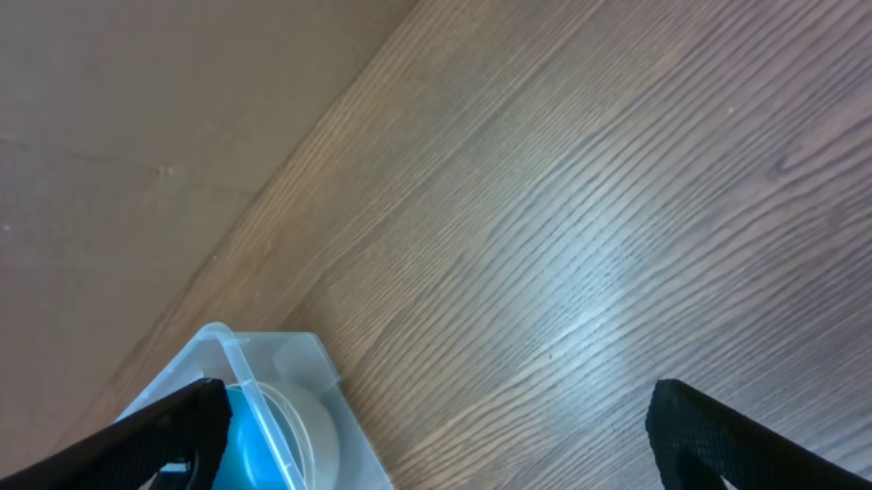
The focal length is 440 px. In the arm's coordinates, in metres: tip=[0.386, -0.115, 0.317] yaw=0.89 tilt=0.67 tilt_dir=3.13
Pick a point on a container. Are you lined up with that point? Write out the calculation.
Container: at (274, 366)
Spot straight below the gripper: (596, 310)
Offset right in the image ~ -0.323 m
Offset up in the image ~ -0.070 m
Image right, in the arm's axes = (cos(yaw), sin(yaw)) = (cos(0.89), sin(0.89)) = (0.629, 0.777)
Image up, in the arm's axes = (-sin(yaw), cos(yaw)) = (-0.777, 0.629)
Move = offset right * image right + offset up * image up = -0.323 * (0.629, 0.777) + (-0.070) * (-0.777, 0.629) = (-0.149, -0.295) m
New position = tip + move = (0.386, -0.115) + (-0.149, -0.295) = (0.237, -0.410) m
Length of the move = sqrt((-0.149)**2 + (-0.295)**2) = 0.330 m
Lined up (within 0.02 m)? 0.330 >= 0.02, so no
